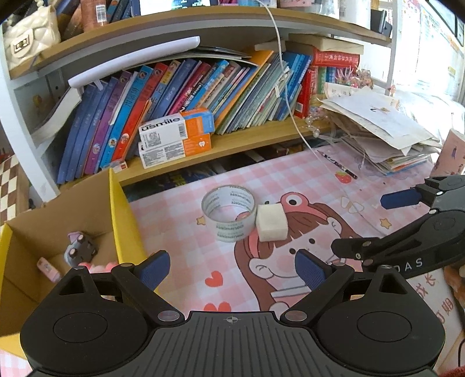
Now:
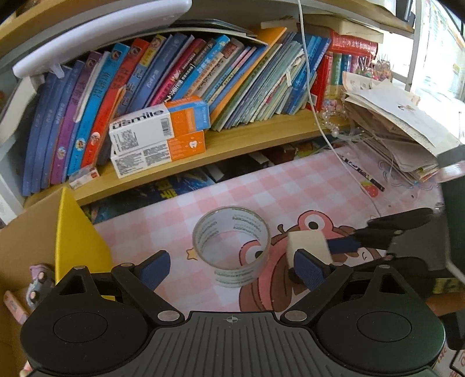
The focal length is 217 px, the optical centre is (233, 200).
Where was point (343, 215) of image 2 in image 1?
[317, 195]
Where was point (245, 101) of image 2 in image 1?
[242, 111]
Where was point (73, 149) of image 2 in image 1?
[106, 146]
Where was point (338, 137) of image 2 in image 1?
[319, 137]
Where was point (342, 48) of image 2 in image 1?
[324, 62]
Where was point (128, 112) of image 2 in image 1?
[152, 119]
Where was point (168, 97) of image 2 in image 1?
[183, 108]
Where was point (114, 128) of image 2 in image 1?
[143, 130]
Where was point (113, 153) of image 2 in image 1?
[141, 149]
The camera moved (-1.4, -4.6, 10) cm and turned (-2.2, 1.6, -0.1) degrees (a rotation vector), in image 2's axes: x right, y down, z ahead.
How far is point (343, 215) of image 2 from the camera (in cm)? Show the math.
Same point in image 1: (317, 195)
Lens distortion: too large to triangulate
Depth by eye: about 29.2 cm
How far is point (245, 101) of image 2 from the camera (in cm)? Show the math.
Same point in image 1: (242, 111)
Lens distortion: too large to triangulate
Depth by eye: about 36.5 cm
